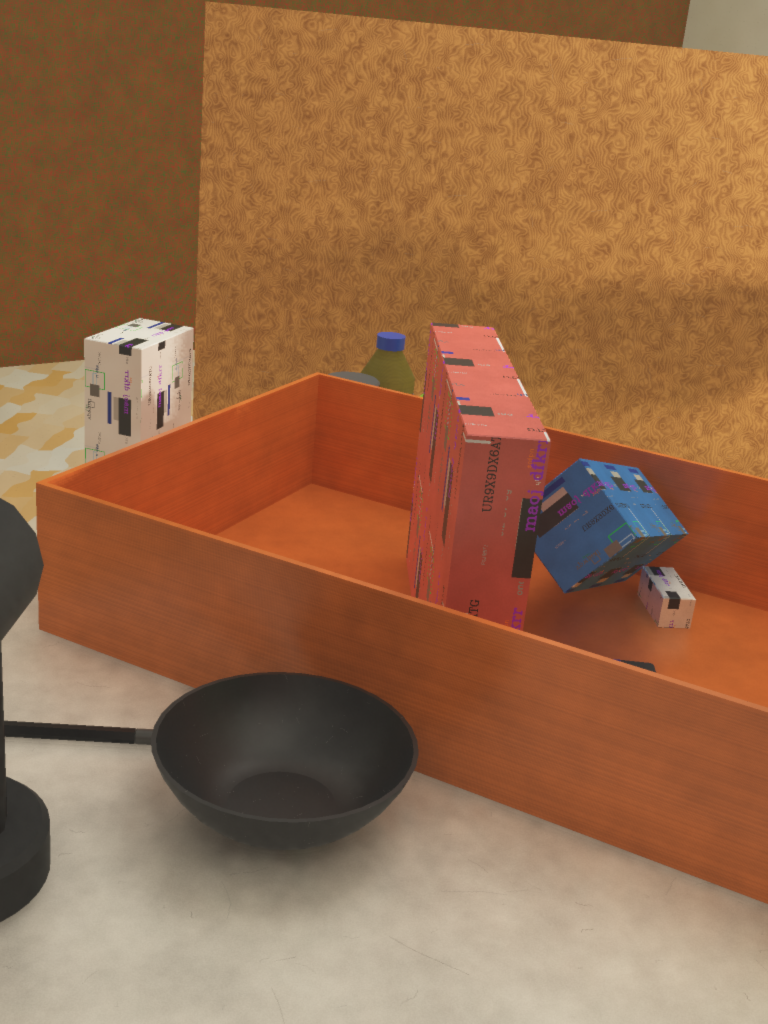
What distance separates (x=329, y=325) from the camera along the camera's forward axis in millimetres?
1514

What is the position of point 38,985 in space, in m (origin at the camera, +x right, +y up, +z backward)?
(-0.170, -0.233, -0.592)

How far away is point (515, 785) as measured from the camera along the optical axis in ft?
2.470

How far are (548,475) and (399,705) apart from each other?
1.309 ft

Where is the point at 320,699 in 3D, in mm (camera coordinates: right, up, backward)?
(-42, -123, -791)

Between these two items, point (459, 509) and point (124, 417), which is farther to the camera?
point (124, 417)

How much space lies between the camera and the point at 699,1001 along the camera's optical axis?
2.041 feet

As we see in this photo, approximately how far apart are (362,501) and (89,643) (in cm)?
38.7

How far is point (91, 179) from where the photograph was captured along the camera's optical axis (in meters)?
3.564

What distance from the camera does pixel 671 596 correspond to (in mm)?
998

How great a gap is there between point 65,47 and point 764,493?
2.954m

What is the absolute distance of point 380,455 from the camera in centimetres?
119.2

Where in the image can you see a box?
[475,479]

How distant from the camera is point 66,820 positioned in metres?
0.711

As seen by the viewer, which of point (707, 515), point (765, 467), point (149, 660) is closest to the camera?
point (149, 660)

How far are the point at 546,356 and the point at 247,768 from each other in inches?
34.03

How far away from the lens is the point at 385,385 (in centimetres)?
125.6

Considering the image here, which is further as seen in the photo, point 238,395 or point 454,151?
point 238,395
